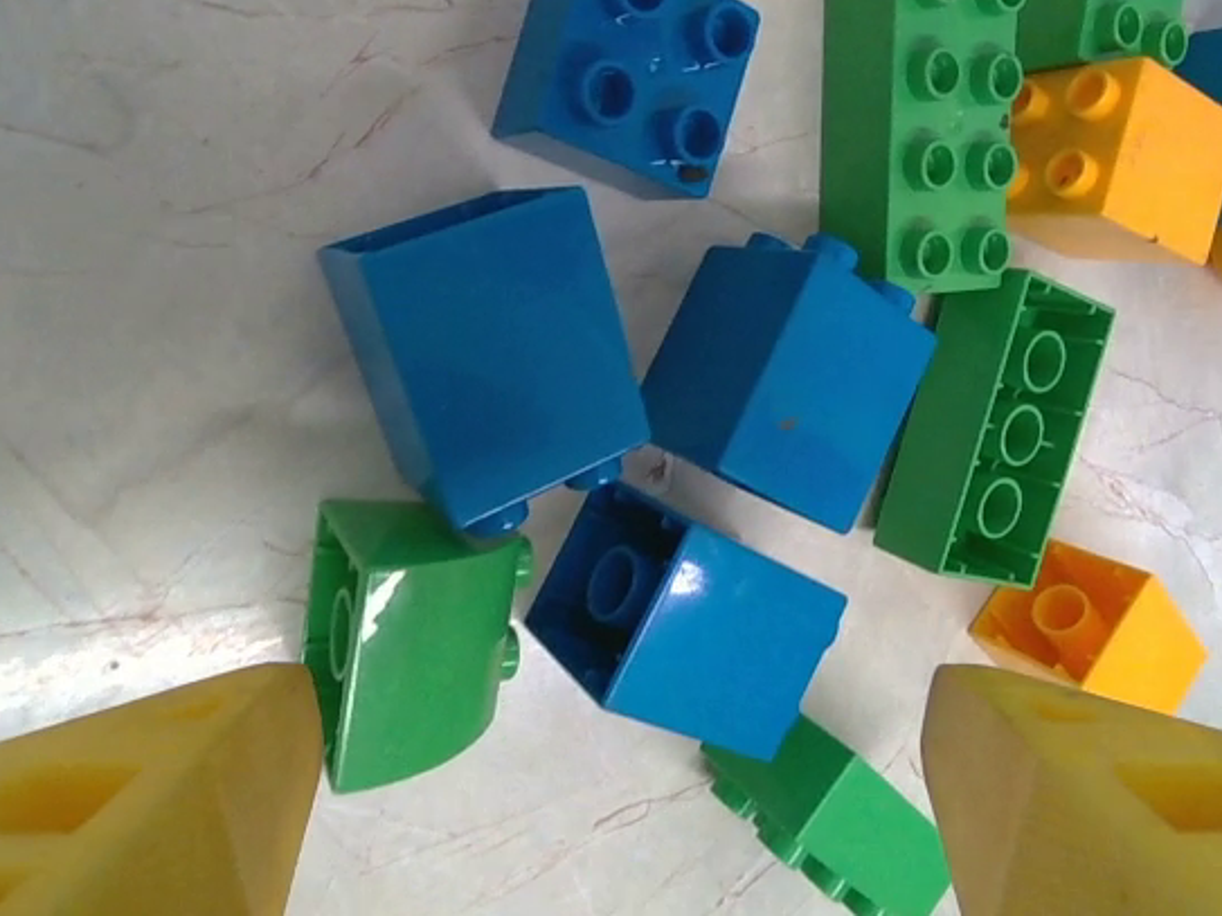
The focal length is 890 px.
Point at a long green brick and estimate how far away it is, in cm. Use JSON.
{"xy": [921, 21], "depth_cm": 15.6}
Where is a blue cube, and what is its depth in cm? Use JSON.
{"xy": [631, 61], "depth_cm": 13.1}
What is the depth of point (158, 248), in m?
0.12
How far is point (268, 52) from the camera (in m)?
0.13
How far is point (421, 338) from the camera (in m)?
0.11
